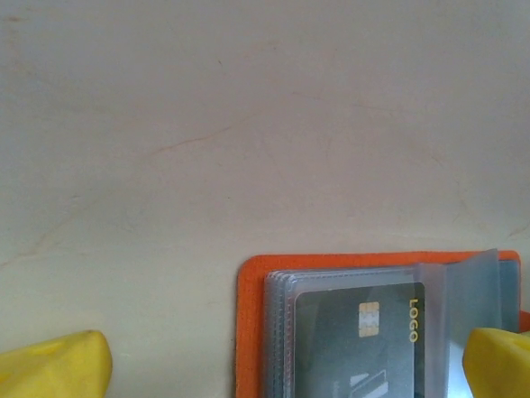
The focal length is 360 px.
<question>If we only count the gripper's forward direction, how far is the credit card at pixel (360, 336) from the fingertips?</question>
<answer>about 18 mm</answer>
<question>right of the claw: the credit card at pixel (360, 336)?</question>
<answer>yep</answer>
